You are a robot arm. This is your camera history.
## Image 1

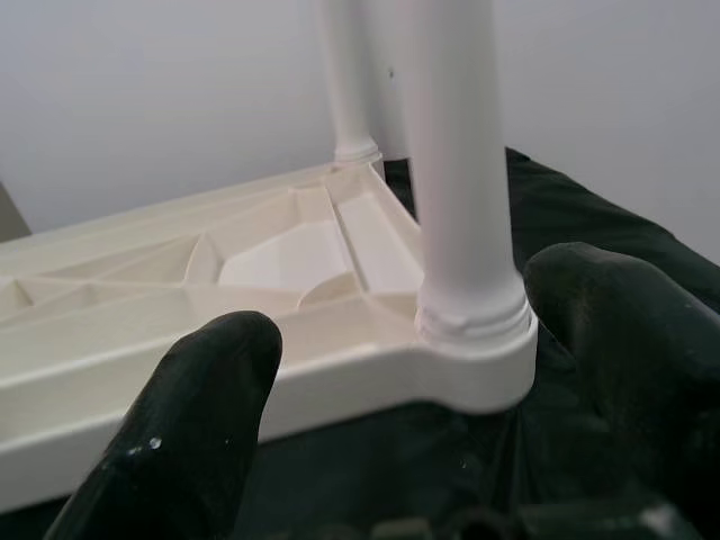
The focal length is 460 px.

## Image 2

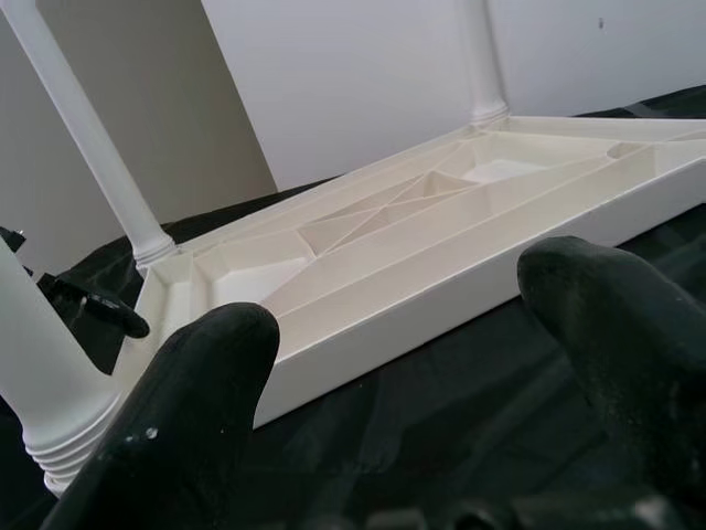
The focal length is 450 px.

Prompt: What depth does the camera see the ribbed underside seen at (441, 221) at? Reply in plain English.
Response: 32.3 centimetres, roughly.

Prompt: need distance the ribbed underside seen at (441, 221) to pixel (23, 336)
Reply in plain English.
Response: Around 25.2 centimetres.

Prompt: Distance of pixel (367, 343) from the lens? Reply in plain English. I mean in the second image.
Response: Depth: 22.4 centimetres.

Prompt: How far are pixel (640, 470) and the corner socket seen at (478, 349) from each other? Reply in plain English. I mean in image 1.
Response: Somewhere around 11.8 centimetres.

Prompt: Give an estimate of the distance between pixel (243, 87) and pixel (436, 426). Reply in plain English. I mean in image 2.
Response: Roughly 66.7 centimetres in a straight line.

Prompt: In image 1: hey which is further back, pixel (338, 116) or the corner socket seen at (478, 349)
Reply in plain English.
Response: Pixel (338, 116), I'd say.

